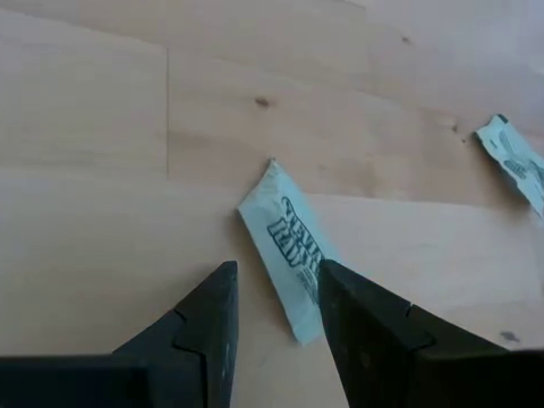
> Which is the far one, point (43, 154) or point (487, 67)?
point (487, 67)
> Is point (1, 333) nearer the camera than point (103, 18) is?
Yep.
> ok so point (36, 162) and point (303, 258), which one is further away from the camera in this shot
point (303, 258)
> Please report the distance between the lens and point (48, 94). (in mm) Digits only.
100
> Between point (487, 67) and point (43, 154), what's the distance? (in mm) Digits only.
252
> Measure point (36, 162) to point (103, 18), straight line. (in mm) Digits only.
53
